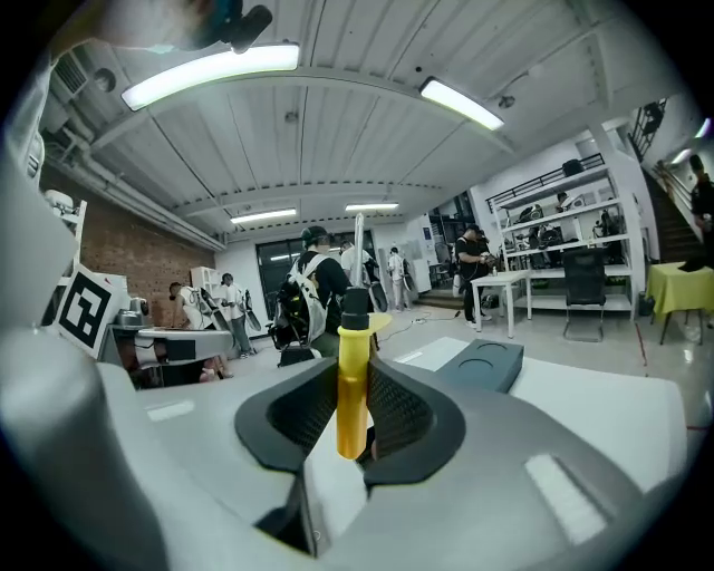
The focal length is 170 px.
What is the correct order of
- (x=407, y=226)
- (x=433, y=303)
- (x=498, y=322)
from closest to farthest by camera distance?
(x=498, y=322) → (x=433, y=303) → (x=407, y=226)

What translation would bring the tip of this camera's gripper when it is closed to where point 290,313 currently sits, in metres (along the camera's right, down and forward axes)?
(-0.370, 0.137, 0.816)

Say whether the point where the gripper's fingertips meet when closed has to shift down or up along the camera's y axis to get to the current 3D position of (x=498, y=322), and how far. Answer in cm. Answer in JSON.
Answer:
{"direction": "down", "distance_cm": 60.5}

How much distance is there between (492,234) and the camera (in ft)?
20.641

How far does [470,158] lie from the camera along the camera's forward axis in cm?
240.6

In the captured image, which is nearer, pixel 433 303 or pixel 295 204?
pixel 295 204

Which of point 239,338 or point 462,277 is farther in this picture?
point 239,338

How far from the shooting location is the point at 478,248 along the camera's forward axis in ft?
7.320

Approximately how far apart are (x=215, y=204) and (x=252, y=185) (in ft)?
2.418

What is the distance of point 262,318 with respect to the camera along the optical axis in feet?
13.665

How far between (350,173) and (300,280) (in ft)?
8.332

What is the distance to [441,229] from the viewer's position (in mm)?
5516

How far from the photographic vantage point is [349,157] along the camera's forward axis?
7.328 feet

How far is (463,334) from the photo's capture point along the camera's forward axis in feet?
7.206

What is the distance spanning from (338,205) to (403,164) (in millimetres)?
1848

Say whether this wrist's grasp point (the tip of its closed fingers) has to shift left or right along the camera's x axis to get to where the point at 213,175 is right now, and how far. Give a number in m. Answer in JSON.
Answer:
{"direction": "left", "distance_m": 2.021}

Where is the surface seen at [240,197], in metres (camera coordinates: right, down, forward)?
(-1.968, -1.409, 2.367)

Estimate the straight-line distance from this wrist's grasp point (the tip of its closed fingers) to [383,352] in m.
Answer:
2.399

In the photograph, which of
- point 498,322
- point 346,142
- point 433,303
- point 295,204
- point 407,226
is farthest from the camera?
point 407,226

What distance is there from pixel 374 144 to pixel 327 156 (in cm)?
69.5

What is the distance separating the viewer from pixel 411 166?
2.654 m

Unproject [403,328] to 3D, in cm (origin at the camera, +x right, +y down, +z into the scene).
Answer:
(88.0, 89.5, 304.3)

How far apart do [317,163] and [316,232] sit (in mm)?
1812

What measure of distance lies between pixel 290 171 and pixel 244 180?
73.6 cm

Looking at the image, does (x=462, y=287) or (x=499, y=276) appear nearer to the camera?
(x=499, y=276)

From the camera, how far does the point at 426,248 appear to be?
17.601ft

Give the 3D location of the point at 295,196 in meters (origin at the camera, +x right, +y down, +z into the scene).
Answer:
(-1.075, -1.475, 2.689)
